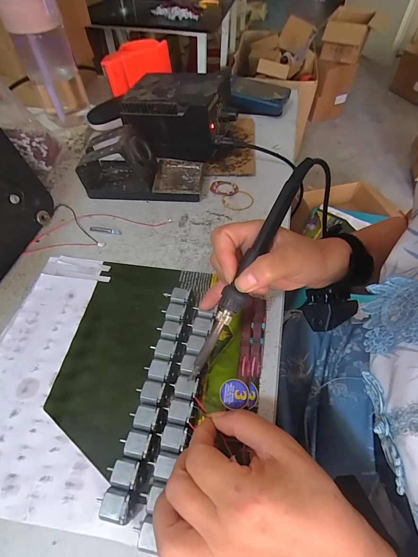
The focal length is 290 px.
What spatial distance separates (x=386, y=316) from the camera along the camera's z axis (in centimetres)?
22.6

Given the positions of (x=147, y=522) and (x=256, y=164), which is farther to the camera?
(x=256, y=164)

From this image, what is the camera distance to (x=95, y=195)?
41.7 cm

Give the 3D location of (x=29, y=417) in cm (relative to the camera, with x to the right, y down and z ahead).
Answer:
(-15.5, 12.0, 25.3)

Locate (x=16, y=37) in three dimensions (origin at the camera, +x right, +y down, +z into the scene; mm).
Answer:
(-280, -350, 427)

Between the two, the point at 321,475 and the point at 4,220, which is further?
the point at 4,220

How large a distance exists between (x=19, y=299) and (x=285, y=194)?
30.2cm

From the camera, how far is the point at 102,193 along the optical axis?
16.46 inches

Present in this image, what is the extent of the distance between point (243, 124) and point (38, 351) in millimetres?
469

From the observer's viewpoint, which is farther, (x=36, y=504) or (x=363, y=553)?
(x=36, y=504)

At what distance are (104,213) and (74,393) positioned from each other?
0.791 ft

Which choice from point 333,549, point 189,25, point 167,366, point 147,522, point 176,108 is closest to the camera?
point 333,549

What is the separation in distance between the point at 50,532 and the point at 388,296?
30.8 cm

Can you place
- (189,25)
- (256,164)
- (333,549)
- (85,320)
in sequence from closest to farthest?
(333,549) → (85,320) → (256,164) → (189,25)

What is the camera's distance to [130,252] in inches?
14.31

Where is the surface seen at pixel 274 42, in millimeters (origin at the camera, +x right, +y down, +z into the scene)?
(363, -1295, 1612)

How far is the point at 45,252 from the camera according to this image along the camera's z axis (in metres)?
0.366

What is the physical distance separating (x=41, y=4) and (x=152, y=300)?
43.5 centimetres

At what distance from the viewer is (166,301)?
317 millimetres

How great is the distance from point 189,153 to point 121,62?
0.812ft

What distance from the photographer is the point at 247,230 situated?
0.818ft

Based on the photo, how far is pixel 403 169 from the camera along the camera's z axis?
165.7 centimetres

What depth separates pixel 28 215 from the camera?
36.8 cm
